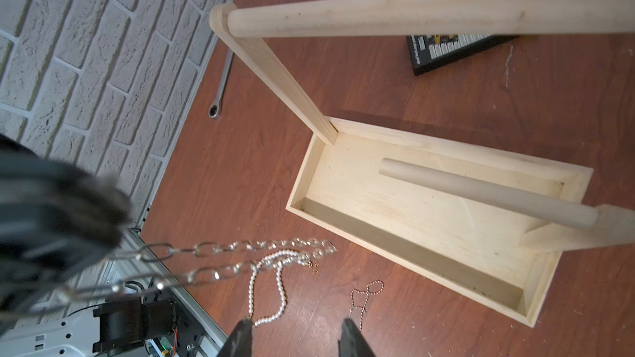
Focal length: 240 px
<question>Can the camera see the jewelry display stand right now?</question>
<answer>yep</answer>
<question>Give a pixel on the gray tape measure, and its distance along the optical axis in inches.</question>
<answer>not in this picture</answer>
